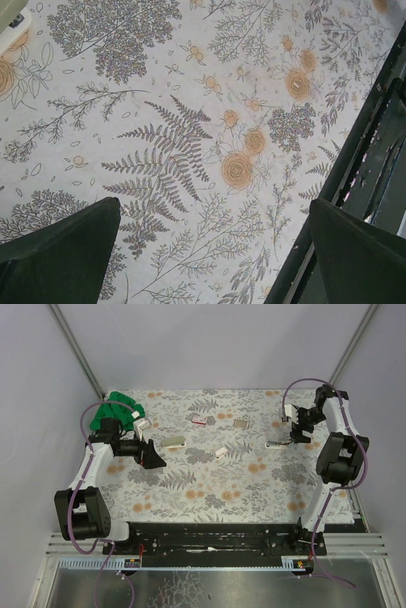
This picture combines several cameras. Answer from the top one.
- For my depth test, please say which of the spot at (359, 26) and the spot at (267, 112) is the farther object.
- Of the spot at (359, 26) and the spot at (267, 112), the one with the larger depth is the spot at (359, 26).
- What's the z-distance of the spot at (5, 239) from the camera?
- The spot at (5, 239) has a depth from the camera of 24.1 centimeters.
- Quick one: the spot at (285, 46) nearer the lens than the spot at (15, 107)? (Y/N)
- N
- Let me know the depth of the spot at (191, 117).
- The picture puts the spot at (191, 117) at a depth of 32.6 centimeters.
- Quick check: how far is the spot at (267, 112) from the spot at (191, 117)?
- The real-world distance between the spot at (267, 112) and the spot at (191, 117) is approximately 9.9 centimeters.
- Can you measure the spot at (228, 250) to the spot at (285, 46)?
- The distance from the spot at (228, 250) to the spot at (285, 46) is 26.1 centimeters.
